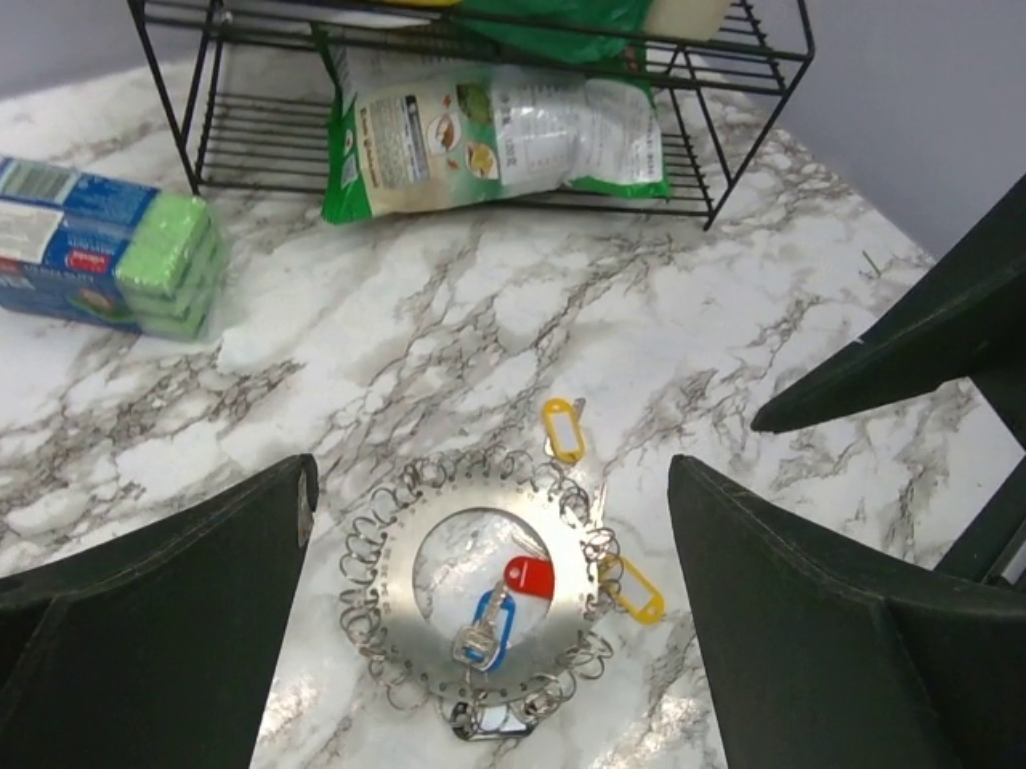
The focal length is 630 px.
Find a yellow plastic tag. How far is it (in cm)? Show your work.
Location: (557, 412)
Edges: (555, 400), (571, 463)
Size in pixels = √((571 − 555)² + (463 − 400)²) = 65 px
Actual size ≈ 4.8 cm
Distance from the camera = focal length × actual size ÷ size in pixels = 630 × 4.8 ÷ 65 = 46.5 cm
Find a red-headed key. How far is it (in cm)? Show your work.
Location: (529, 575)
Edges: (504, 569), (553, 581)
Size in pixels = √((553 − 504)² + (581 − 569)²) = 50 px
Actual size ≈ 3.1 cm
Distance from the camera = focal length × actual size ÷ size in pixels = 630 × 3.1 ÷ 50 = 39.1 cm
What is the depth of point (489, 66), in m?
0.444
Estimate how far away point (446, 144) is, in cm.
44.0
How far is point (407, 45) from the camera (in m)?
0.393
